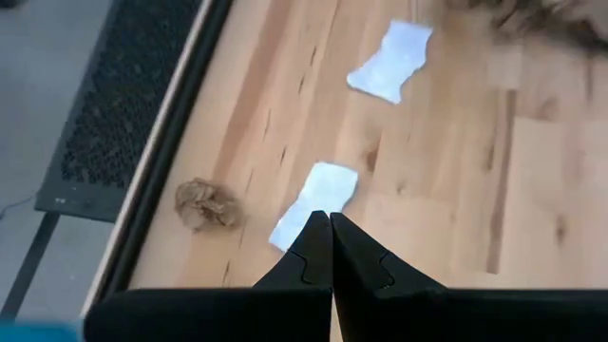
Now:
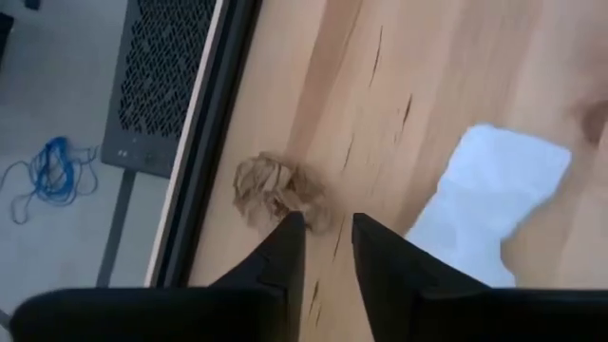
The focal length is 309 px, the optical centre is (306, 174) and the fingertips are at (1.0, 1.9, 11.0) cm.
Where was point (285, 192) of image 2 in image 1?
[209, 201]
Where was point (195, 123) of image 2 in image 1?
[151, 159]
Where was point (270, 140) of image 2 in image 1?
[201, 172]
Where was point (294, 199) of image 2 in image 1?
[215, 206]
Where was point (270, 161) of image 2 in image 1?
[200, 184]
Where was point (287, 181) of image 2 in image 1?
[210, 195]
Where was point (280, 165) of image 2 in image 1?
[207, 186]
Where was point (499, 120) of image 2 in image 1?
[329, 159]
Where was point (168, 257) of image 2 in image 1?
[119, 257]
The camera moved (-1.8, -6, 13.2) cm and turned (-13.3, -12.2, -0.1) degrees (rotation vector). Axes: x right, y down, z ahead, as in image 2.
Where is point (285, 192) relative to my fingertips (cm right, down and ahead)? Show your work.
In image 1: (209, 201)
Lens distortion: small
With the camera's turn undone = (209, 201) rotated by (13.3, 12.2, 0.1) degrees = (278, 129)
Parallax in y = 129 − 192 = -63 px
Pixels from centre = 129 − 174 = -45 px
Depth = (focal length × move down − pixels from centre × move ahead) / parallax = (309 × (-6) − (-45) × 13.2) / (-63) = (-1854 − (-594)) / (-63) = -1260 / (-63) = 20.0 cm
Right of the camera = (x − centre x) × depth / focal length = (285 − 306) × 20.0 / 309 = -1.4 cm
Down from the camera = (y − centre y) × depth / focal length = (192 − 174) × 20.0 / 309 = 1.2 cm
Offset = (right, down, depth) − fingertips = (-1.4, 1.2, 20.0) − (1.0, 1.9, 11.0) = (-2.4, -0.7, 9.0) cm
Would the fingertips close on that exact spot? no
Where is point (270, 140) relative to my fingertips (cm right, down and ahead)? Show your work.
In image 1: (201, 172)
Lens distortion: small
With the camera's turn undone = (201, 172) rotated by (13.3, 12.2, 0.1) degrees = (269, 100)
Parallax in y = 100 − 140 = -40 px
Pixels from centre = 100 − 174 = -74 px
Depth = (focal length × move down − pixels from centre × move ahead) / parallax = (309 × (-6) − (-74) × 13.2) / (-40) = (-1854 − (-976.8)) / (-40) = -877.2 / (-40) = 21.9 cm
Right of the camera = (x − centre x) × depth / focal length = (270 − 306) × 21.9 / 309 = -2.6 cm
Down from the camera = (y − centre y) × depth / focal length = (140 − 174) × 21.9 / 309 = -2.4 cm
Offset = (right, down, depth) − fingertips = (-2.6, -2.4, 21.9) − (1.0, 1.9, 11.0) = (-3.6, -4.3, 10.9) cm
Would the fingertips close on that exact spot? no
